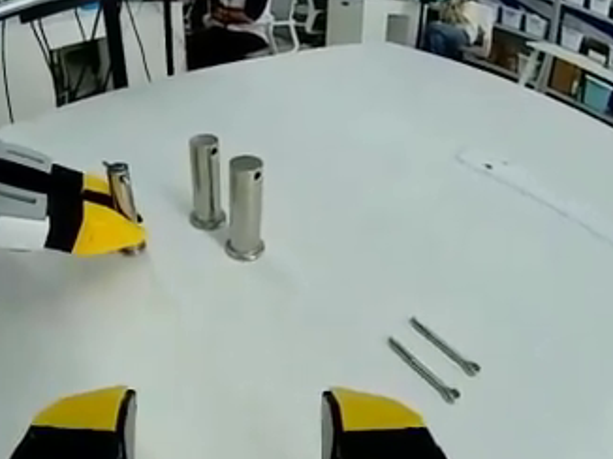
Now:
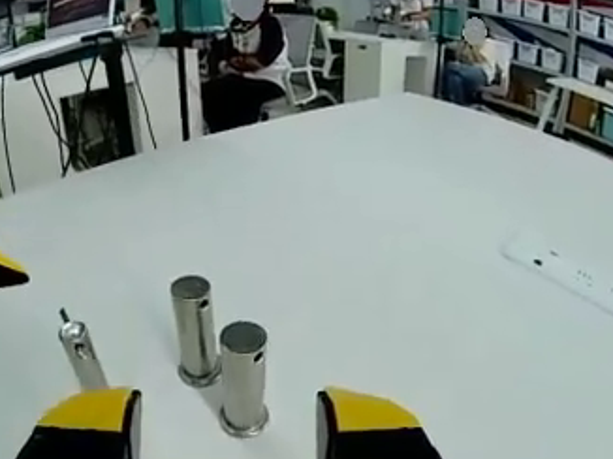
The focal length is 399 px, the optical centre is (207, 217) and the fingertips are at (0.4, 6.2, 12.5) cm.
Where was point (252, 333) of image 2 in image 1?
[253, 160]
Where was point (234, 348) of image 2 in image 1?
[237, 168]
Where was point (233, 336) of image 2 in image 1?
[237, 164]
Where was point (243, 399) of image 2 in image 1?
[244, 223]
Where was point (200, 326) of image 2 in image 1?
[210, 173]
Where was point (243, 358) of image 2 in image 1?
[244, 176]
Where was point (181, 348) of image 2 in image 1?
[194, 202]
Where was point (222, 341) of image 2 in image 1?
[229, 173]
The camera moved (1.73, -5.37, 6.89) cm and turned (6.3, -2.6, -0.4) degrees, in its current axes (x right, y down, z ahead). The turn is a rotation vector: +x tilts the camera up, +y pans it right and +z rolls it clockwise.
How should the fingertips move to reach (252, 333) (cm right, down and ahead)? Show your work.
Match in image 1: (253, 160)
Lens distortion: small
With the camera's turn undone = (253, 160) rotated by (-6.3, 2.6, 0.4) degrees = (271, 204)
Parallax in y = 204 - 333 = -129 px
Pixels from centre = 204 - 217 = -13 px
Depth = (focal length × move down - pixels from centre × move ahead) / parallax = (399 × (-5.37) - (-13) × 6.89) / (-129) = (-2142.63 - (-89.57)) / (-129) = -2053.06 / (-129) = 15.9 cm
Right of the camera ≈ 1.9 cm
Down from the camera ≈ 4.8 cm
From the fingertips = (right, down, depth) - fingertips = (1.9, 4.8, 15.9) - (0.4, 6.2, 12.5) = (1.5, -1.4, 3.4) cm
Between the fingers? no
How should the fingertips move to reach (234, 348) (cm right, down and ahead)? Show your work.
Match in image 1: (237, 168)
Lens distortion: small
With the camera's turn undone = (237, 168) rotated by (-6.3, 2.6, 0.4) degrees = (255, 212)
Parallax in y = 212 - 348 = -136 px
Pixels from centre = 212 - 217 = -5 px
Depth = (focal length × move down - pixels from centre × move ahead) / parallax = (399 × (-5.37) - (-5) × 6.89) / (-136) = (-2142.63 - (-34.45)) / (-136) = -2108.18 / (-136) = 15.5 cm
Right of the camera ≈ 1.1 cm
Down from the camera ≈ 5.3 cm
From the fingertips = (right, down, depth) - fingertips = (1.1, 5.3, 15.5) - (0.4, 6.2, 12.5) = (0.7, -0.9, 3.0) cm
Between the fingers? no
